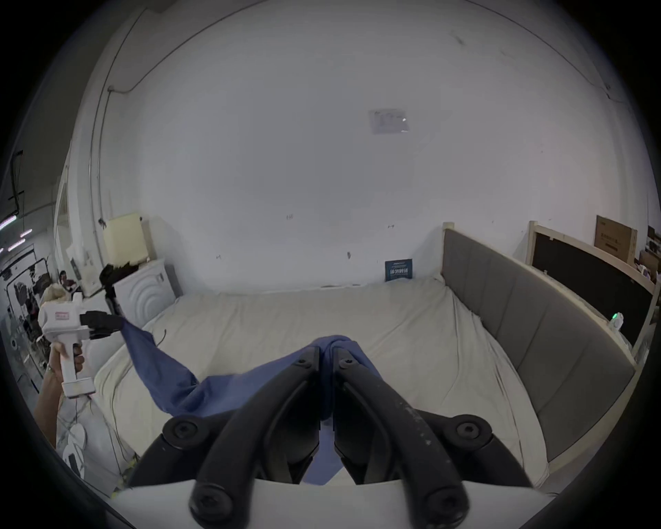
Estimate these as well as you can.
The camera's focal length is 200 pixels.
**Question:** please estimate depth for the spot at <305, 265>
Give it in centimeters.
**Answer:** 127 centimetres

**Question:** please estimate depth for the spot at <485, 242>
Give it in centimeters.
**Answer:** 106 centimetres

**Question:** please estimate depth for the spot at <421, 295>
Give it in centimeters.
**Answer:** 93 centimetres

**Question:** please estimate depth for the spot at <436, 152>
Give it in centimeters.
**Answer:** 93 centimetres

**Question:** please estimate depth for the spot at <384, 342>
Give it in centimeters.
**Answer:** 67 centimetres

